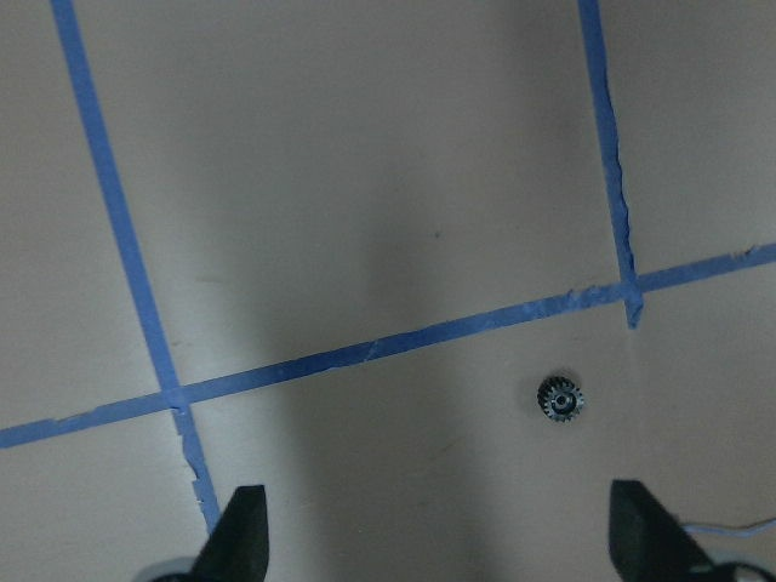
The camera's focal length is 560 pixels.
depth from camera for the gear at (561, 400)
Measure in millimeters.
275mm
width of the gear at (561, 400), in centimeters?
2.0cm
